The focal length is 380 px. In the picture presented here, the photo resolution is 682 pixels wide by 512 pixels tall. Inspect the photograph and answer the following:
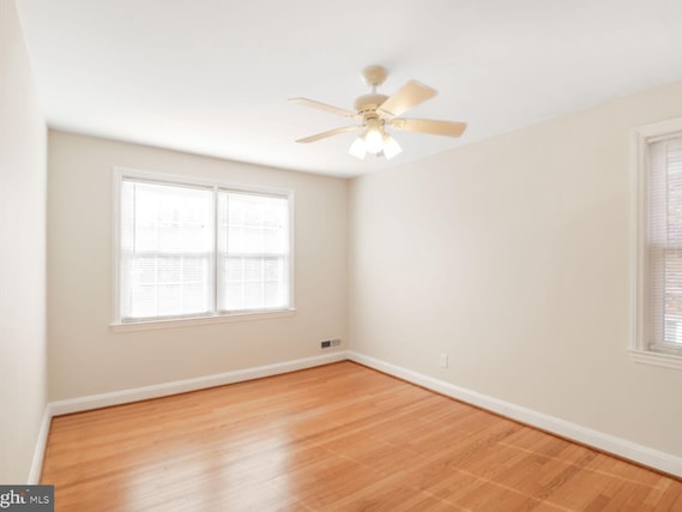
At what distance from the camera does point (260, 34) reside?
1.98m

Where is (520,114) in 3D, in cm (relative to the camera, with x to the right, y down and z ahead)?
(143, -112, 296)

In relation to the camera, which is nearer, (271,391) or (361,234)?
(271,391)

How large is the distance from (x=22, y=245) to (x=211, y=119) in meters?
1.62

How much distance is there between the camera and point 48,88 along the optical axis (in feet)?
8.68

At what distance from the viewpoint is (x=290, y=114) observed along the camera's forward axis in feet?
9.85

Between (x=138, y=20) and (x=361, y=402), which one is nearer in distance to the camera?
(x=138, y=20)

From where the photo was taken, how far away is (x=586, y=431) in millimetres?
2784

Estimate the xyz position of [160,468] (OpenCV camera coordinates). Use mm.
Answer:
(-1207, 1420, 2587)

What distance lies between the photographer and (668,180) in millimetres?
2456

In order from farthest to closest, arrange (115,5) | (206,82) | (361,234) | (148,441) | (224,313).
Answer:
1. (361,234)
2. (224,313)
3. (148,441)
4. (206,82)
5. (115,5)

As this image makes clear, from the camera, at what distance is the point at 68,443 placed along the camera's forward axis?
9.69ft

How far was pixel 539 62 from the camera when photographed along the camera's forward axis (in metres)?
2.19

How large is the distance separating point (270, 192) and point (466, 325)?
278cm

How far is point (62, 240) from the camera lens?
3509mm

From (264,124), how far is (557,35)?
219 centimetres

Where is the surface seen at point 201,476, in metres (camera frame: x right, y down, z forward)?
(-0.89, 1.42, 2.48)

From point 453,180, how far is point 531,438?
7.93 feet

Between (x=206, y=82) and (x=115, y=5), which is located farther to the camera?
(x=206, y=82)

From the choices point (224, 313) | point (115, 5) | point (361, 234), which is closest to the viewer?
point (115, 5)

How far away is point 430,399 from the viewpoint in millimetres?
3779

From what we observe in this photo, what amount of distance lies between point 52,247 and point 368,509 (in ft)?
11.1

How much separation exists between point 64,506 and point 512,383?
3.28 meters
